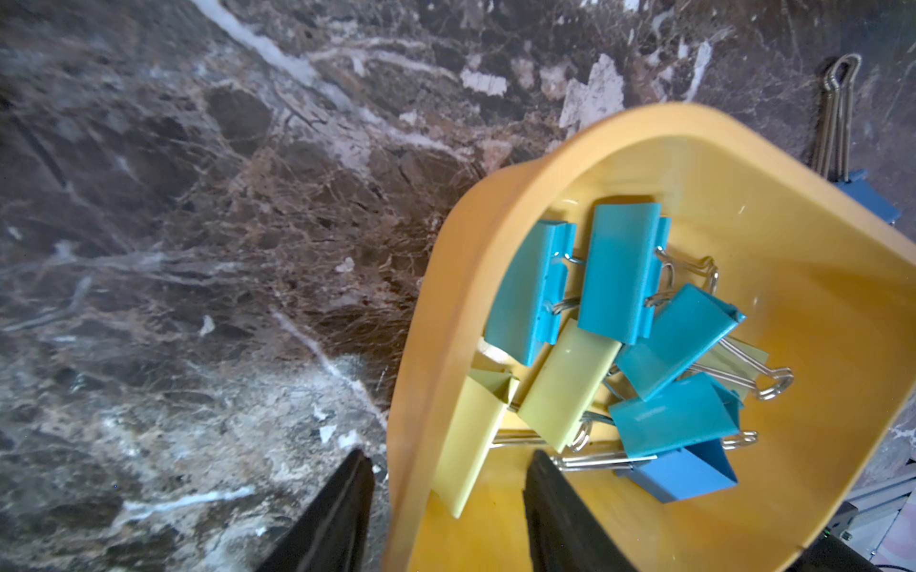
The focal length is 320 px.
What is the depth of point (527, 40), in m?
0.115
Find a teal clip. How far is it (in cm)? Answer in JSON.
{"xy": [631, 229], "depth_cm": 12.3}
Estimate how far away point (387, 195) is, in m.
0.115
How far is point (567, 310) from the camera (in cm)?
14.5
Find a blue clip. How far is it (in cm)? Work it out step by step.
Pixel: (523, 324)
Edges: (513, 357), (556, 222)
Span in the image = sqrt((556 - 513)^2 + (357 - 222)^2) = 142 px
True span: about 5.1 cm
Distance from the camera = focal length * true span / span in the image = 320 * 5.1 / 142 = 11.5 cm
